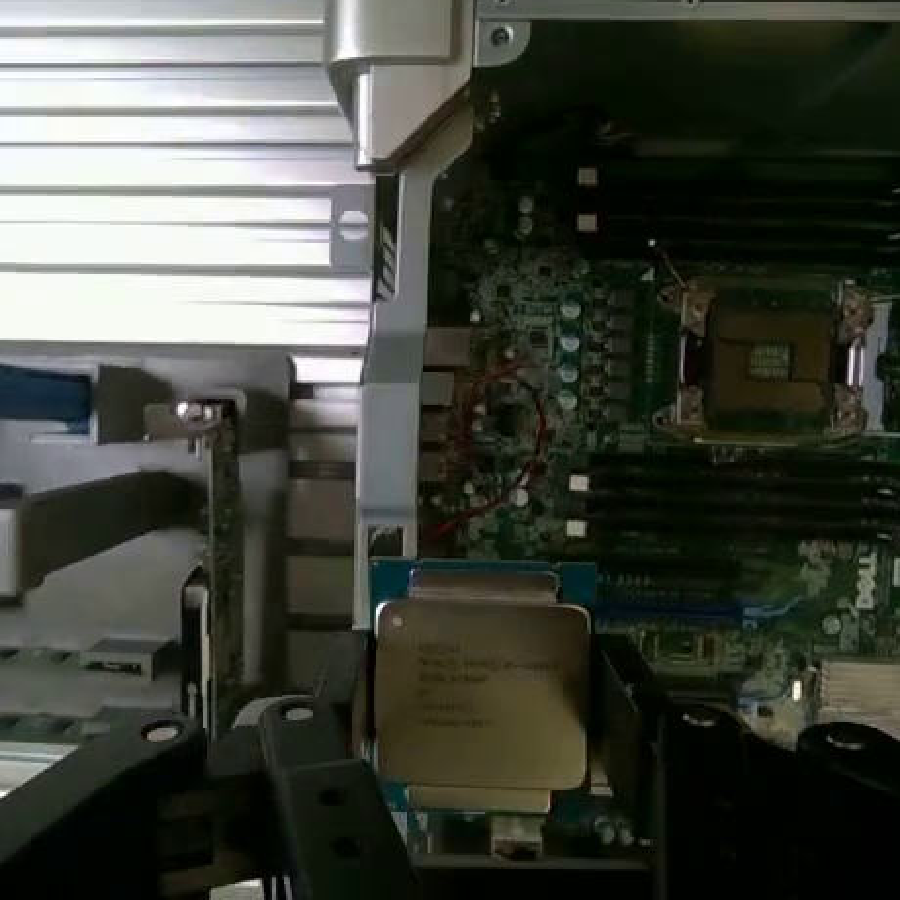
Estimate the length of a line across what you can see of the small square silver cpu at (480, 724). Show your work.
True span ≈ 3.3 cm
Endpoints: (479, 790), (483, 604)
Span in the image = √((483 - 479)² + (790 - 604)²) = 186 px
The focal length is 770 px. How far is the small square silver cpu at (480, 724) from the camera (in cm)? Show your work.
Depth = focal length · true span / span in the image = 770 · 3.3 / 186 = 13.7 cm
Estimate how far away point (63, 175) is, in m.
0.388
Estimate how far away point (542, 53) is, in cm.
24.4
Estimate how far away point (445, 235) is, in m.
0.366
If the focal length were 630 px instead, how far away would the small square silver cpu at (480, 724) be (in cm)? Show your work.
Depth = focal length · true span / span in the image = 630 · 3.3 / 186 = 11.2 cm
